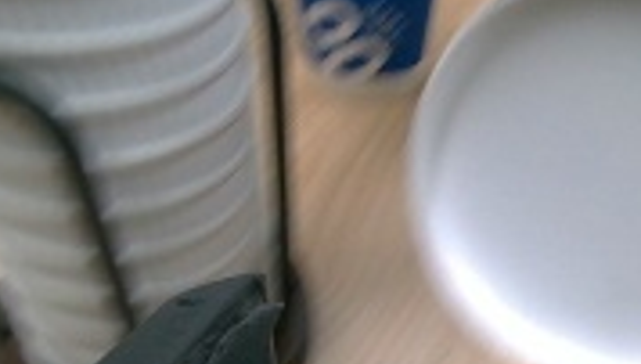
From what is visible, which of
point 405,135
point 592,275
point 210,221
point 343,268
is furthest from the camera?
point 405,135

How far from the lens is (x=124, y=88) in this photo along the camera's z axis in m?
0.187

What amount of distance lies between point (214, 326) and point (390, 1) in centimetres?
29.9

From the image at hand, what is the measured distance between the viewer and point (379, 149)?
1.213 feet

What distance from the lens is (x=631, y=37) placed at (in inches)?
5.03

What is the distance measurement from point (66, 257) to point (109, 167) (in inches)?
1.29

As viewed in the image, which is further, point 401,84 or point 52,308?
point 401,84

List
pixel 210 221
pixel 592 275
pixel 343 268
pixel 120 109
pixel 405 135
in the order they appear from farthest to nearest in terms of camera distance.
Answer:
1. pixel 405 135
2. pixel 343 268
3. pixel 210 221
4. pixel 120 109
5. pixel 592 275

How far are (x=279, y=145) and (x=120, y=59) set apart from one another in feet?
0.242

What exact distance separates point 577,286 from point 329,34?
10.16 inches

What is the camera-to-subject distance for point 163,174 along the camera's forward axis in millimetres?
203

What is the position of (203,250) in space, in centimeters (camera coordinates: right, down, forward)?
(-3.1, 1.9, 22.4)

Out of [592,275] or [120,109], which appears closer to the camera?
[592,275]

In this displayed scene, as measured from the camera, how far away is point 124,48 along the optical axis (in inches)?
7.10

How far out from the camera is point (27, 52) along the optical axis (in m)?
0.176

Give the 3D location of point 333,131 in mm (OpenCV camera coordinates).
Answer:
(7, -23, 381)

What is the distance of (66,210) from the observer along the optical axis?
0.666 feet

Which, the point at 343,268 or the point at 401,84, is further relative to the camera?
the point at 401,84

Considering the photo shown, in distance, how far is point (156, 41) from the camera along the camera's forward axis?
0.183 m

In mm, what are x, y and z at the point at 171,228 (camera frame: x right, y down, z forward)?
(-37, 13, 213)

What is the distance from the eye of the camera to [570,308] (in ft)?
0.468

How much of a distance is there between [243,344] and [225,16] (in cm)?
12.5

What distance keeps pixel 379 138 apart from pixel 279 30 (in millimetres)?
156
